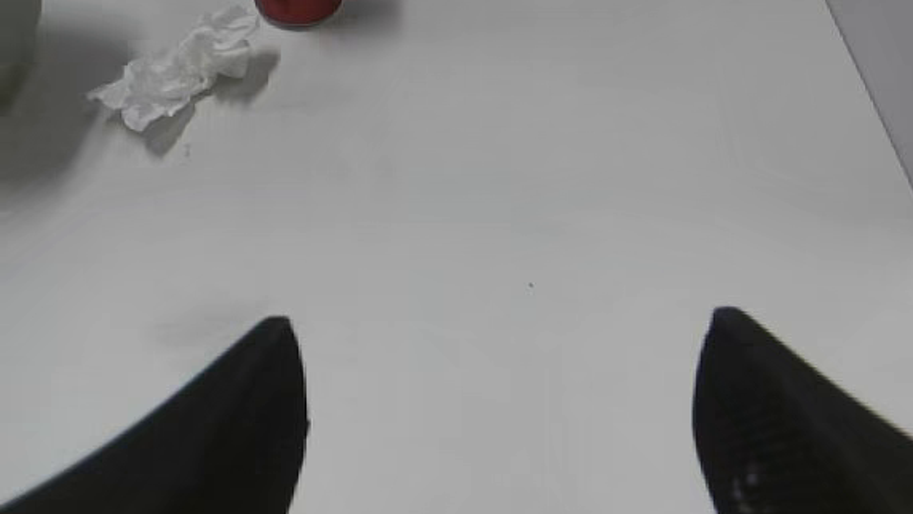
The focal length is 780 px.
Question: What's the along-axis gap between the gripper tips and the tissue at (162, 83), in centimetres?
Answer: approx. 32.2 centimetres

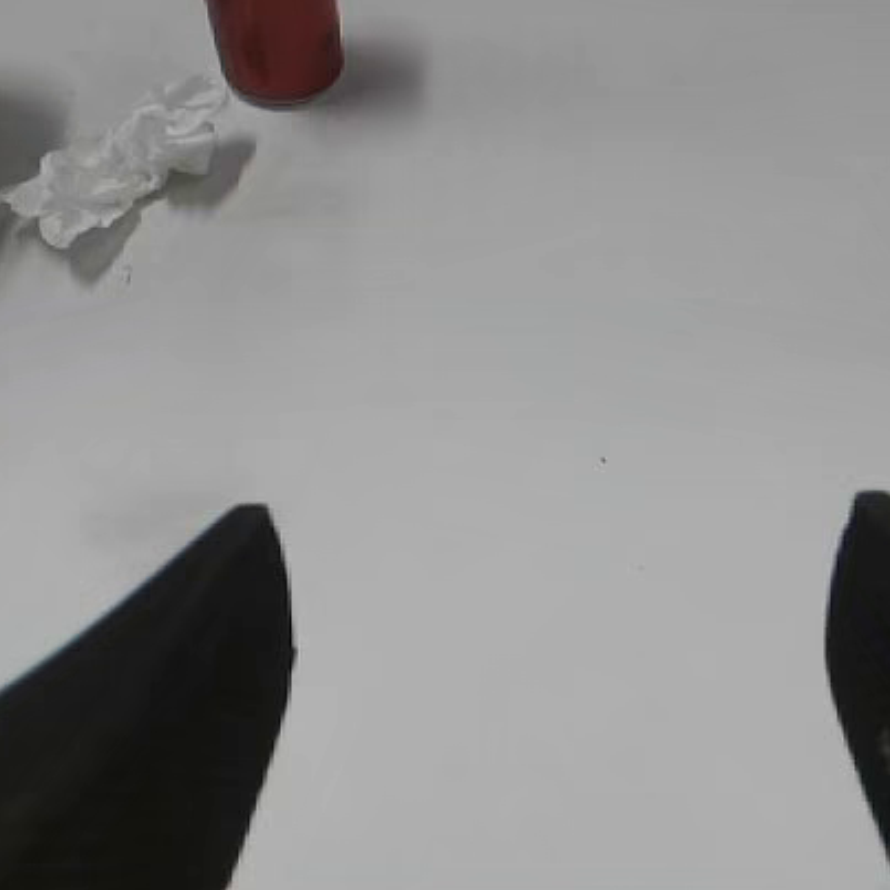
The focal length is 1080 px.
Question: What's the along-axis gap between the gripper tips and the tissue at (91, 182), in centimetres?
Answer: approx. 32.4 centimetres

